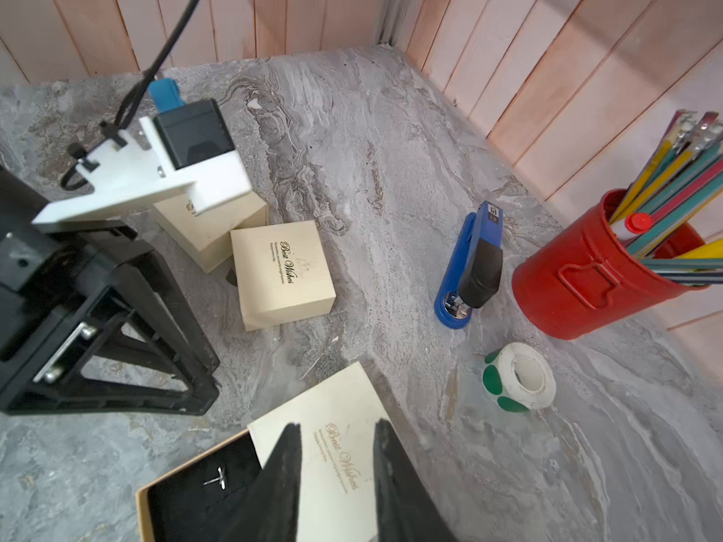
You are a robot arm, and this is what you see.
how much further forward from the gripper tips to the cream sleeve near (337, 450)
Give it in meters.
The remaining forward travel before the fingers are even with the cream sleeve near (337, 450) is 0.070 m.

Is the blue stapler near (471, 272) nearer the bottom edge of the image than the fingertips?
No.

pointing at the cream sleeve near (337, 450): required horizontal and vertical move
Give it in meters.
The sideways and vertical offset from the gripper's axis to the cream sleeve near (337, 450) is 0.003 m left and 0.108 m down.

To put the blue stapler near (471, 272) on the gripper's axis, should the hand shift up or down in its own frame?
In gripper coordinates, the vertical direction toward the blue stapler near (471, 272) is down.

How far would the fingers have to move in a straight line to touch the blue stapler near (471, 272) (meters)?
The blue stapler near (471, 272) sits 0.219 m from the gripper's fingertips.

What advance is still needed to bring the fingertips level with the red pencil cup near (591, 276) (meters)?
In the gripper's forward direction, the gap from the tips to the red pencil cup near (591, 276) measures 0.170 m.

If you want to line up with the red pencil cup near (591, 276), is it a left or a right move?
Compared with the jaws, the red pencil cup near (591, 276) is off to the right.

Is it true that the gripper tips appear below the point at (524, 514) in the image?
No.

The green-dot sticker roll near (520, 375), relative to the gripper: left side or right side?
For alignment with the green-dot sticker roll near (520, 375), the direction of travel is right.

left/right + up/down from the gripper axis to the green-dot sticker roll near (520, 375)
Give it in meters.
In the end effector's frame, pointing the fingers straight at the green-dot sticker roll near (520, 375) calls for a shift of 0.159 m right and 0.113 m down.

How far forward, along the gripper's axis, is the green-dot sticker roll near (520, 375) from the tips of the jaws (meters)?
Along where the gripper points, the separation between its tips and the green-dot sticker roll near (520, 375) is 0.141 m.

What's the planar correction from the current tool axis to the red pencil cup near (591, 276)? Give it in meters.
To line the gripper up with the red pencil cup near (591, 276) in its own frame, it should move 0.215 m right and 0.036 m down.

